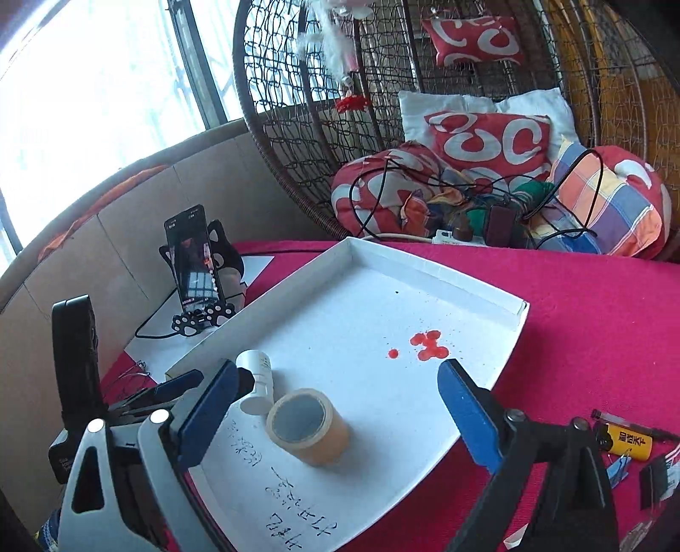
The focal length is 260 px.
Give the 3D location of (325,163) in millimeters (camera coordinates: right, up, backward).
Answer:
(-30, 284, -558)

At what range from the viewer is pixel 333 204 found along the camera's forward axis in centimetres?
46.0

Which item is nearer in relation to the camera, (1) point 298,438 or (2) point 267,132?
(1) point 298,438

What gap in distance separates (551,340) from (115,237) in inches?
25.45

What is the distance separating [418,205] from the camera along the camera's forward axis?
1.331 ft

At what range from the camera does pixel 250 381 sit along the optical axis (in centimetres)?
15.7

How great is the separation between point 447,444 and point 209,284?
0.329m

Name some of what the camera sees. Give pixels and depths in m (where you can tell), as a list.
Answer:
- red-clothed table (595, 319)
- yellow lighter (625, 442)
- bottle (257, 382)
- tape roll (308, 425): 0.170 m
- tray (361, 319): 0.287 m

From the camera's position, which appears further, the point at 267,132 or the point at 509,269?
the point at 267,132

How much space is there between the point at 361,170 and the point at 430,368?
363 mm

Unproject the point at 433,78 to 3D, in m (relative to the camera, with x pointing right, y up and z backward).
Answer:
(0.317, 0.691, -0.623)

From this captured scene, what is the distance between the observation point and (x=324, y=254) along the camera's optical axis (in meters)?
0.340

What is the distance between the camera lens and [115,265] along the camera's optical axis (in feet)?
1.145

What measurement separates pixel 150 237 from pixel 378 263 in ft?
1.408

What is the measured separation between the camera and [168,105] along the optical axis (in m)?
0.503

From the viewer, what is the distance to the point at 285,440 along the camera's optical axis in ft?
0.512

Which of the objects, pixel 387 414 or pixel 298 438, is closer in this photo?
pixel 298 438

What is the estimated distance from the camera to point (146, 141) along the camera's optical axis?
1.605ft
